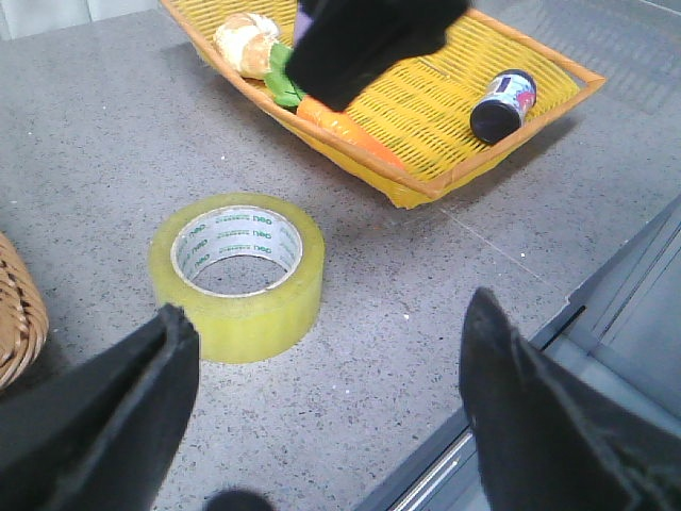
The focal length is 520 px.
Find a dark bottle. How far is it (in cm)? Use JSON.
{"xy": [503, 104], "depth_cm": 47.8}
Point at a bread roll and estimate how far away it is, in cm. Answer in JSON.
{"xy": [248, 43], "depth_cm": 52.1}
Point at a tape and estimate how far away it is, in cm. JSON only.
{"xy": [238, 274], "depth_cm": 38.5}
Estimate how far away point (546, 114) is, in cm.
44.6
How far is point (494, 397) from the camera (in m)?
0.096
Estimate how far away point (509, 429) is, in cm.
9.0
